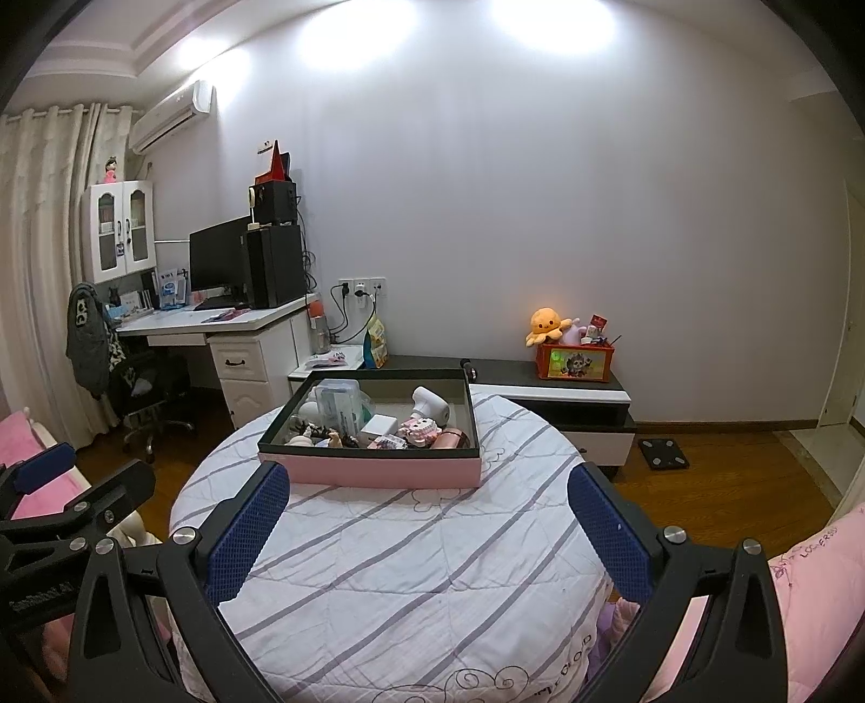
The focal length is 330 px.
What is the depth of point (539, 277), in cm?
140.2
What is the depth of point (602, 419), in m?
1.228
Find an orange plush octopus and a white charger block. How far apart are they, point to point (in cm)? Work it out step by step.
Orange plush octopus: pixel (547, 325), depth ≈ 131.2 cm
White charger block: pixel (379, 425), depth ≈ 47.1 cm
Offset across the image ≈ 63.1 cm
Depth offset = 131.2 - 47.1 = 84.1 cm
Total distance = √(offset across the image² + depth offset²) = √(63.1² + 84.1²) = 105.1 cm
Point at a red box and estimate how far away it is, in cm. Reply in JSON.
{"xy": [587, 362], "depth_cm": 129.3}
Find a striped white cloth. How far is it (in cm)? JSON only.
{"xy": [371, 596], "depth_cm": 24.6}
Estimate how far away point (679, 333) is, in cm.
133.4
